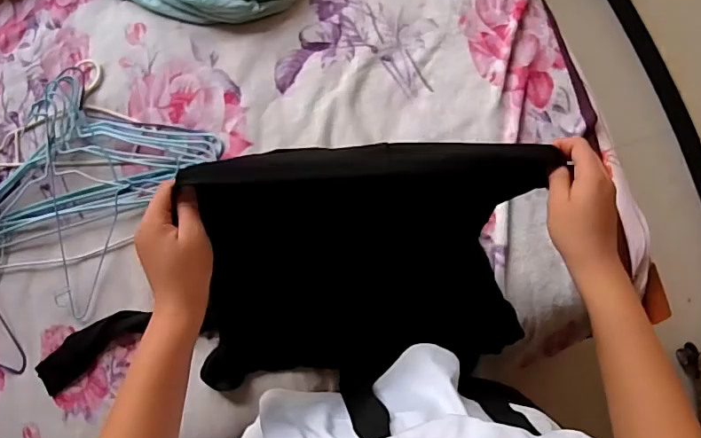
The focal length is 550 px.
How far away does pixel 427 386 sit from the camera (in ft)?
1.414

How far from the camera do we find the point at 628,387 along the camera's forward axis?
358mm

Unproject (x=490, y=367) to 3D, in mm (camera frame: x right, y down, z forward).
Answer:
(268, 277, 982)

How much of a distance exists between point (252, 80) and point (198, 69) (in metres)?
0.091

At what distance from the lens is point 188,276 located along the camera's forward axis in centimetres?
40.4

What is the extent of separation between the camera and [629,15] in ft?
5.100

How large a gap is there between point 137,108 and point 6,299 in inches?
14.79

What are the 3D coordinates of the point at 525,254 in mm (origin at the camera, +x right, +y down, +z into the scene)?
(265, 48, 799)

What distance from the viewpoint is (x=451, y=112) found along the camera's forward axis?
0.828 metres

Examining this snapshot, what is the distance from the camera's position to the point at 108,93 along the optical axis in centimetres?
82.1

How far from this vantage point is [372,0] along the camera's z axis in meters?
0.863

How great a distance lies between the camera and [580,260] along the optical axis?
0.389 meters

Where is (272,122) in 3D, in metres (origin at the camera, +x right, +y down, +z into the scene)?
(-0.118, -0.149, 0.823)

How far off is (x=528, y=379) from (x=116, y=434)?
0.852 m

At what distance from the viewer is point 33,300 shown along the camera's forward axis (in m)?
0.755
